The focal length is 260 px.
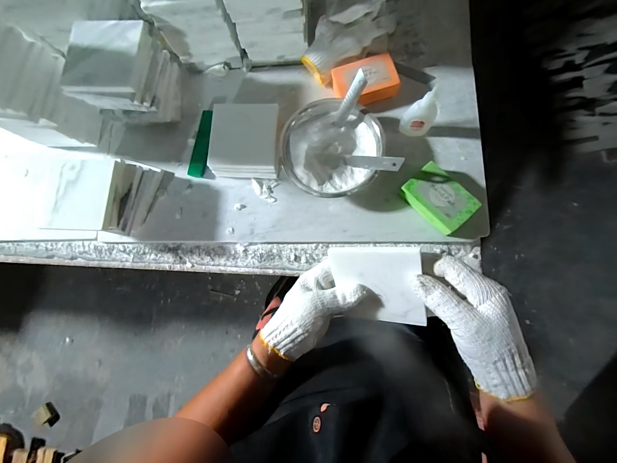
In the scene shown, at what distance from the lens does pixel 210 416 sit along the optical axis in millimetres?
290

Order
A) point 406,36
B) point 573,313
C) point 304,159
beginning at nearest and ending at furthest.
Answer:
point 304,159 → point 406,36 → point 573,313

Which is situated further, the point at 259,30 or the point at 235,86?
the point at 235,86

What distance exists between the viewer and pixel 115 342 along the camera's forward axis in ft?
3.848

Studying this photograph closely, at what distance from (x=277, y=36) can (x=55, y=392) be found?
1.630 metres

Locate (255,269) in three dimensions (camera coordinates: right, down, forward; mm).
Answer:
(-85, 61, 415)

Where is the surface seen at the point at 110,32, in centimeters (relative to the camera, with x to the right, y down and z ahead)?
(-25.7, -25.9, 33.9)

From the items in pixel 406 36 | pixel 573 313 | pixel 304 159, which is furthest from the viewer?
pixel 573 313

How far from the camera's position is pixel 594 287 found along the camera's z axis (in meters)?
1.098

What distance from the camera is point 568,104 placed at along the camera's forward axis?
3.388ft

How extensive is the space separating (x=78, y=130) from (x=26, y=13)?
0.168 meters

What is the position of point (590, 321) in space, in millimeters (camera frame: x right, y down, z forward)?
(1159, 368, 1073)

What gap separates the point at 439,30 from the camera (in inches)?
17.65

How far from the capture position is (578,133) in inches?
41.09

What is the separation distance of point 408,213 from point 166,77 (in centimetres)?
43.4

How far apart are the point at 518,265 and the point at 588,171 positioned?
50.8 centimetres

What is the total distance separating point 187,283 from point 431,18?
1.219 metres

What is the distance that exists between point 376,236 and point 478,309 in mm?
174

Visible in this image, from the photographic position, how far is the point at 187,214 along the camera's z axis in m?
0.420

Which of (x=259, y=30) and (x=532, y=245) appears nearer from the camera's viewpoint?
(x=259, y=30)

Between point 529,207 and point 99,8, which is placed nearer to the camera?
point 99,8

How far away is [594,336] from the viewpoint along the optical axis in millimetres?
1058

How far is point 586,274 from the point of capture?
3.648ft
